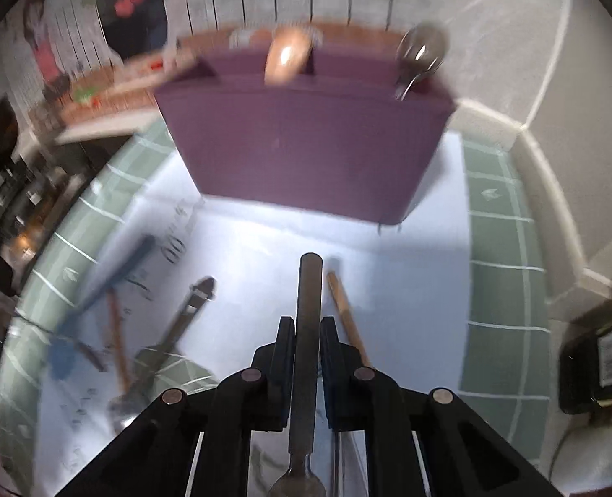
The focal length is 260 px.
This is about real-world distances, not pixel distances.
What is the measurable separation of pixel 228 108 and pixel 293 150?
4.7 cm

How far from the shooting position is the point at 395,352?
0.139m

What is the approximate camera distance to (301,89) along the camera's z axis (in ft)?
0.362

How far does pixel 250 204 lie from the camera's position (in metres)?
0.200

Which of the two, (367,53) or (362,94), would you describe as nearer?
(362,94)

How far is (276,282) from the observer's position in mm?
166

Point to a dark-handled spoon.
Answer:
(308,330)

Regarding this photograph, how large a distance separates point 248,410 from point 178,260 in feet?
0.468

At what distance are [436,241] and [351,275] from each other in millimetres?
73

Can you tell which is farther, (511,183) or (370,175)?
(511,183)

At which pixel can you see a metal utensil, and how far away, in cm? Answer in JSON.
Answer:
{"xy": [174, 334], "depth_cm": 14.7}

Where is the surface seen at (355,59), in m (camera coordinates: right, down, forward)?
(0.036, -0.137, 0.147)

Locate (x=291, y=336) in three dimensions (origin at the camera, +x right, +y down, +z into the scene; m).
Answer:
(-0.006, 0.037, 0.103)

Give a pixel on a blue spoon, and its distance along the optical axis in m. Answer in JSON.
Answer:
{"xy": [123, 267], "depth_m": 0.174}

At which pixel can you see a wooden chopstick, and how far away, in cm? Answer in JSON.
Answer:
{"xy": [344, 313], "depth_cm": 15.3}

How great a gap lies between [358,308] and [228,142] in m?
0.133

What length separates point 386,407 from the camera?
0.197 ft

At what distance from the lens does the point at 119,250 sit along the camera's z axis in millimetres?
182

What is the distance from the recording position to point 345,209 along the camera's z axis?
18.3 cm

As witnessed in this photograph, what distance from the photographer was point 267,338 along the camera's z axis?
5.77 inches

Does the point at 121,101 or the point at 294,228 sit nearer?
the point at 294,228
